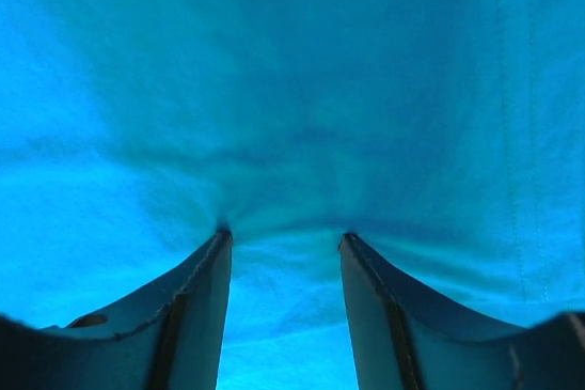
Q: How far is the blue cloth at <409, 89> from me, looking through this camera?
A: ~11.6 cm
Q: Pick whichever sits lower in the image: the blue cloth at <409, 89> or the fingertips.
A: the fingertips
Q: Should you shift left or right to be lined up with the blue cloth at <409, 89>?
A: right
